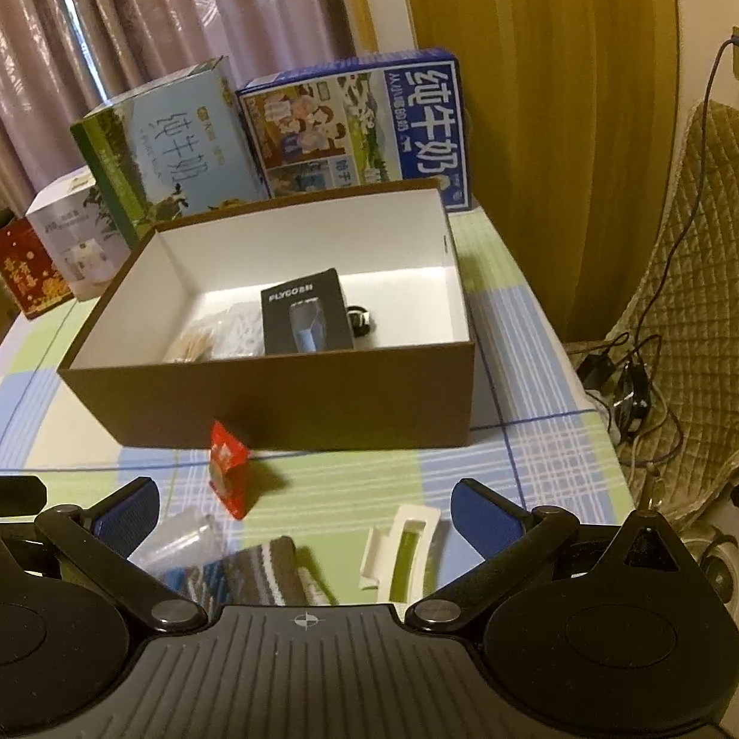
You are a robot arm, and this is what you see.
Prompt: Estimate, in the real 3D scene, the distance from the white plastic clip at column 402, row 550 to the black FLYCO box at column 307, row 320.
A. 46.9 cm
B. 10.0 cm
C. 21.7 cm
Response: C

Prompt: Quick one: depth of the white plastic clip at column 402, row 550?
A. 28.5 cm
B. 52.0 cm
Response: A

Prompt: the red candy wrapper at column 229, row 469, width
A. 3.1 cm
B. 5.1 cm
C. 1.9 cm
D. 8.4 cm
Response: A

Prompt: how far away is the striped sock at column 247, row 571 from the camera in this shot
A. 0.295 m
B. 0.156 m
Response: A

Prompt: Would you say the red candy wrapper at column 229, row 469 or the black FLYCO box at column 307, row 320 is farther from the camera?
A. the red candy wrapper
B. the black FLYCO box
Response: B

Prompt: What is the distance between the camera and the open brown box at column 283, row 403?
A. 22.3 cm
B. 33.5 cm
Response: B

